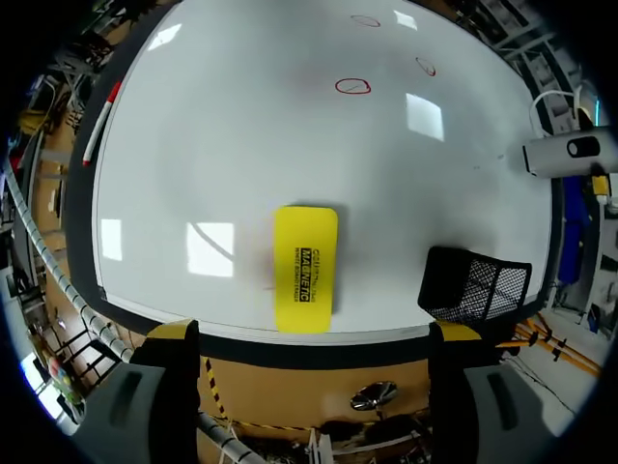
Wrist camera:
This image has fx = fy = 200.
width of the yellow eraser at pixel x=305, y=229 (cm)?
4.8 centimeters
